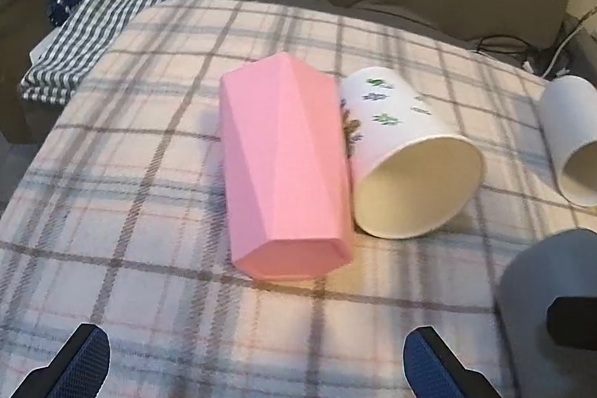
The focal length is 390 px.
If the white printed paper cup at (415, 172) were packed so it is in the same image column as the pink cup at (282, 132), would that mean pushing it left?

Yes

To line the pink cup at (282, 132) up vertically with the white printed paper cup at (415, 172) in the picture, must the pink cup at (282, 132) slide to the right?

Yes

